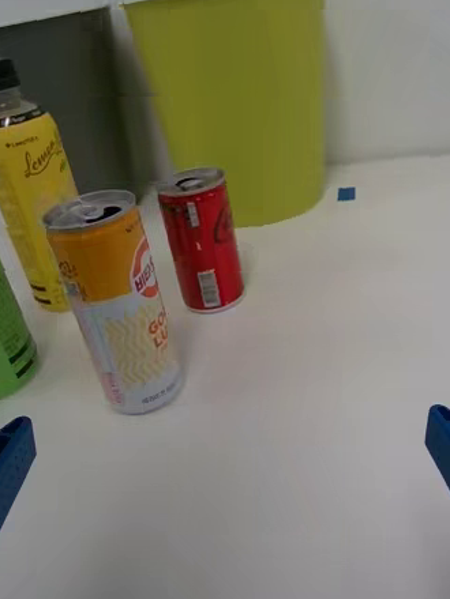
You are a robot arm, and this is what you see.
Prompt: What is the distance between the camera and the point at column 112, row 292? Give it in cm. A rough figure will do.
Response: 30 cm.

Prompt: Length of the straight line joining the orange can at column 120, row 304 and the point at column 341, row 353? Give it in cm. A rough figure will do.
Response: 15 cm.

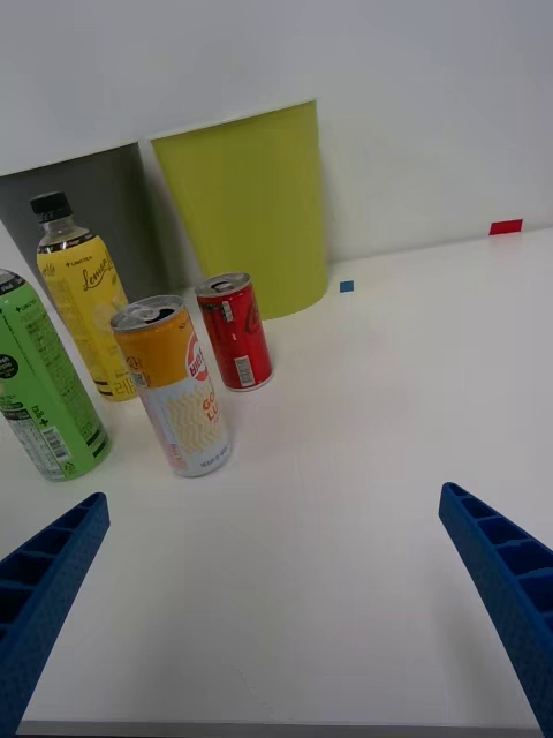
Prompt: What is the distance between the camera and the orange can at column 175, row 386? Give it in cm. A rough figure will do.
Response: 31 cm.

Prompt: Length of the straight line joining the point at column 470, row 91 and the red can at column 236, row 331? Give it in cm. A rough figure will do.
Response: 46 cm.

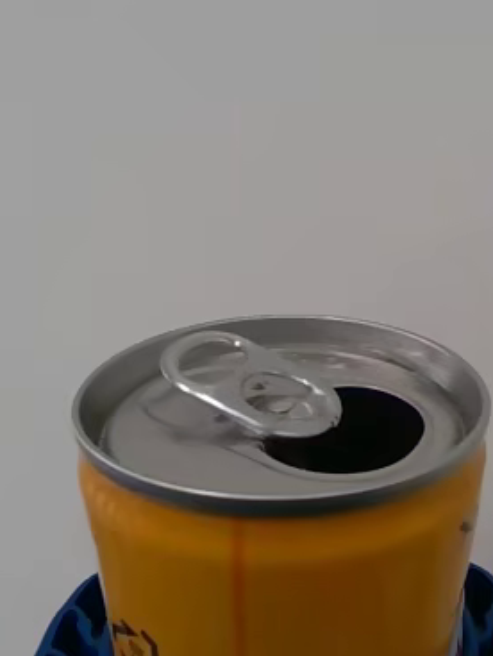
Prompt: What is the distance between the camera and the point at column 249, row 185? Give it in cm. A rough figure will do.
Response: 22 cm.

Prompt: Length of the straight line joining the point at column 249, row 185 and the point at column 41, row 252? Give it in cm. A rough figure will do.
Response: 12 cm.

